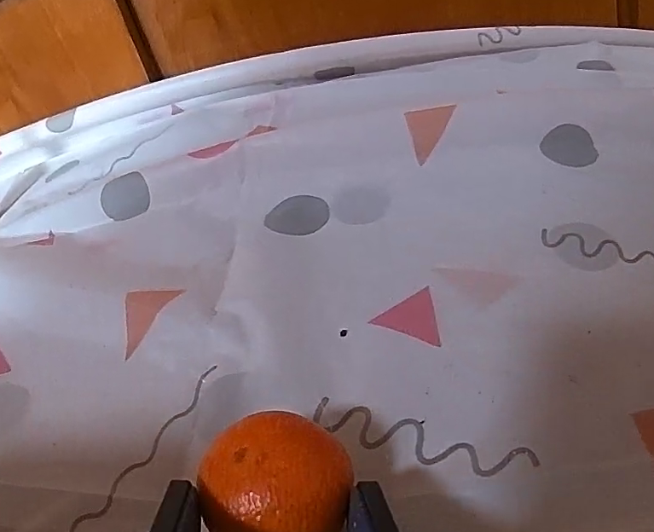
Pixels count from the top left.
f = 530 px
depth to the spot at column 536, row 414	14 centimeters.
range to the spot at column 145, row 79	41 centimeters.
far object the spot at column 92, row 178 vs the spot at column 438, row 355	The spot at column 92, row 178.
the spot at column 645, row 396 vs the spot at column 81, row 108 nearer	The spot at column 645, row 396.
the spot at column 200, row 85 distance from lens	38 centimeters.
real distance the spot at column 438, row 355 to the spot at column 145, row 79	36 centimeters.
range the spot at column 81, row 108 to the spot at column 200, row 85	10 centimeters.
